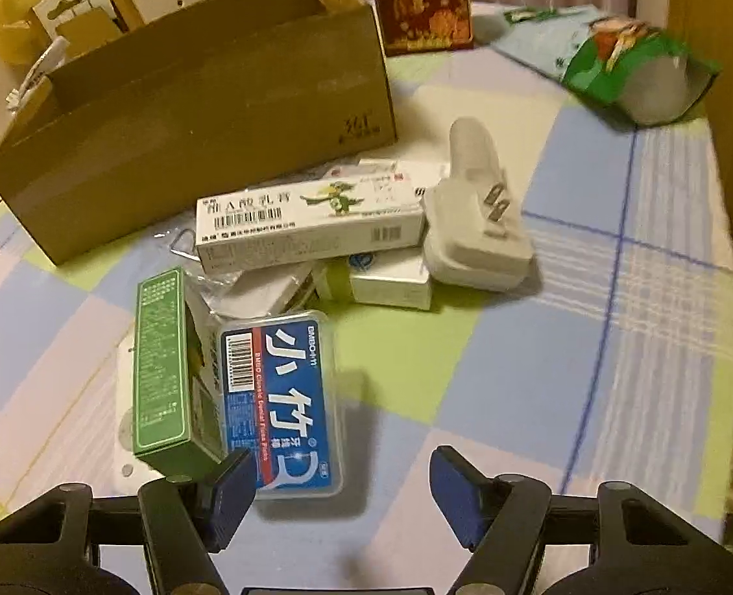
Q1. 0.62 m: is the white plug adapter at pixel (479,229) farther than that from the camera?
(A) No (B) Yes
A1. (A)

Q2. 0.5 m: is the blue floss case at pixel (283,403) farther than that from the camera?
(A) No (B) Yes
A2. (A)

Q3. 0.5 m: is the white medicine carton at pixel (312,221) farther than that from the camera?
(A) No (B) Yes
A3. (A)

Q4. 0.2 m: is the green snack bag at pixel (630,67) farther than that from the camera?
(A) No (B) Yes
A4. (B)

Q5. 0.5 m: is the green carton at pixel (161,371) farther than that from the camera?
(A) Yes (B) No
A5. (B)

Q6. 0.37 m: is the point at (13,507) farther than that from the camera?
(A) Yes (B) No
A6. (B)

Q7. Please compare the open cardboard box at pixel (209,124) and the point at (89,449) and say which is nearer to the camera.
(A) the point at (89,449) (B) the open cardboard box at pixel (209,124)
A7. (A)

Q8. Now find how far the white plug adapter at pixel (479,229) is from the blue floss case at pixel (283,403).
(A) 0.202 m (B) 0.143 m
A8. (B)

